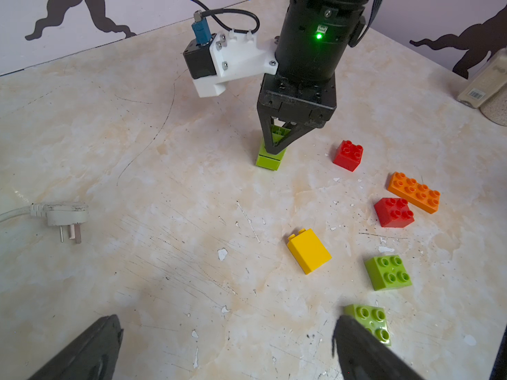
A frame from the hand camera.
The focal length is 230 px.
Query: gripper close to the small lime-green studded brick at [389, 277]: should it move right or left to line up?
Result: right
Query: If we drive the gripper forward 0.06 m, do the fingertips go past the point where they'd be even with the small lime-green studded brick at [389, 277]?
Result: nope
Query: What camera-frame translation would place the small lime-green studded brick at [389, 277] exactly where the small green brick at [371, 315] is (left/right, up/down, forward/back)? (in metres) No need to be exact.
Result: 0.03 m left; 0.03 m down; 0.02 m back
